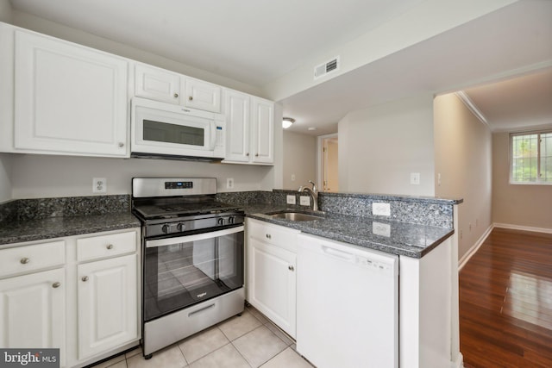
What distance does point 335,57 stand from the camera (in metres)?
1.98

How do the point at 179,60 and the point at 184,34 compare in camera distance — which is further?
the point at 179,60

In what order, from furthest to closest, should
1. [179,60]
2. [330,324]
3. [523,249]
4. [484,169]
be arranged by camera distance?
[484,169]
[523,249]
[179,60]
[330,324]

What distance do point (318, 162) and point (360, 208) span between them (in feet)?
11.0

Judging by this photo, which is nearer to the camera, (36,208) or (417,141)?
(36,208)

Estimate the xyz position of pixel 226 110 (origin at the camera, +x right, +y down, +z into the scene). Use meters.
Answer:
(-0.49, -0.73, 2.22)

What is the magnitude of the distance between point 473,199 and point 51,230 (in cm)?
539

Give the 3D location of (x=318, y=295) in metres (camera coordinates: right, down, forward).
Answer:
(0.26, 0.68, 1.37)

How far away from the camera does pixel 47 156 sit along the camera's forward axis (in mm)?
1680

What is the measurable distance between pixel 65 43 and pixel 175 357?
7.30ft

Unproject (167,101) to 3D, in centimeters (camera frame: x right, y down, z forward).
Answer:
(-90, -69, 187)

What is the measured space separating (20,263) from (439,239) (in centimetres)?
219

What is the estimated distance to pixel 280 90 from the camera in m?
2.56

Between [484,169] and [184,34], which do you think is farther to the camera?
[484,169]

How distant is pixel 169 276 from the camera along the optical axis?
1.61 meters

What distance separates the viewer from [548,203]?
198 inches

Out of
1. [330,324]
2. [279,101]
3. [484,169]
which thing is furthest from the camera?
[484,169]

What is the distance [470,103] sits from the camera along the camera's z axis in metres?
3.60

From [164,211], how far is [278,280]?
1028mm

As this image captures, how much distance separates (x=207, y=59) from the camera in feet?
7.25

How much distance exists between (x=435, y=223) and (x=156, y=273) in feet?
6.17

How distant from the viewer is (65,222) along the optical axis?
1.49 meters

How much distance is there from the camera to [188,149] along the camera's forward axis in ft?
6.38
